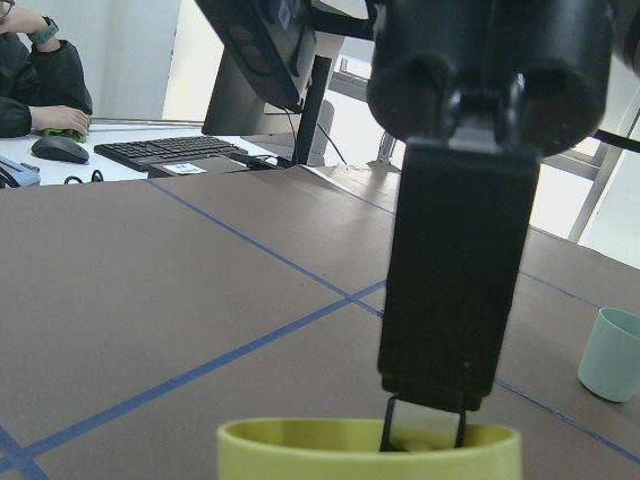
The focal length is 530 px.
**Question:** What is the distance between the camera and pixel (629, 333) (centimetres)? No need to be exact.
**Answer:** Roughly 59 cm

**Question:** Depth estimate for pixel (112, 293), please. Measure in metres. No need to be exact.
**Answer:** Roughly 0.51 m

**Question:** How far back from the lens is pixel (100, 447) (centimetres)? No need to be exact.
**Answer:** Roughly 34 cm

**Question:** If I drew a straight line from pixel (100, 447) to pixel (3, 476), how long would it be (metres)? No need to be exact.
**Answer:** Roughly 0.06 m

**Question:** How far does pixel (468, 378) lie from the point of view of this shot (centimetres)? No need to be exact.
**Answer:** Roughly 12 cm

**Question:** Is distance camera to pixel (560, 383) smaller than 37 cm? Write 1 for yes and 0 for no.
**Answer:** 0

